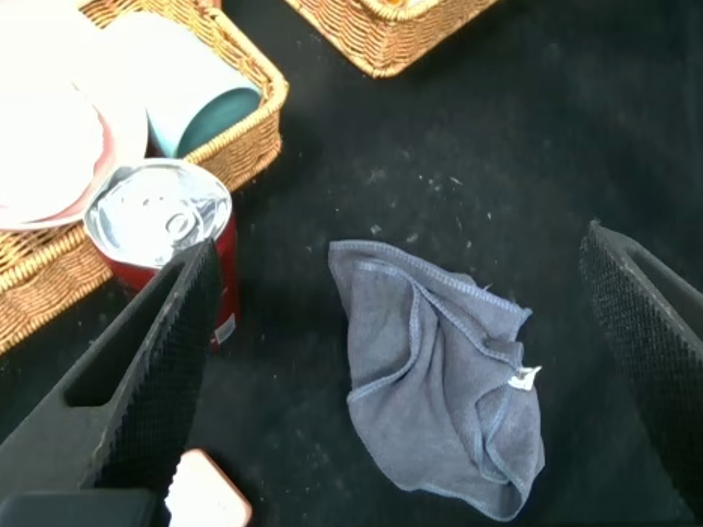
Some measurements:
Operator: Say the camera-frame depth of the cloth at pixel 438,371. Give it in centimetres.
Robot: 31.5 centimetres
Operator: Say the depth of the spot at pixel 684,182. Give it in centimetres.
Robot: 45.8 centimetres
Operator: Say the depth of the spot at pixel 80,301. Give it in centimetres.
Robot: 32.4 centimetres
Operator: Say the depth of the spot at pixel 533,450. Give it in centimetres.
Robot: 30.8 centimetres
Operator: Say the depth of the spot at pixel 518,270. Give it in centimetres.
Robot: 39.0 centimetres
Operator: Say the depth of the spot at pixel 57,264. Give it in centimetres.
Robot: 27.7 centimetres
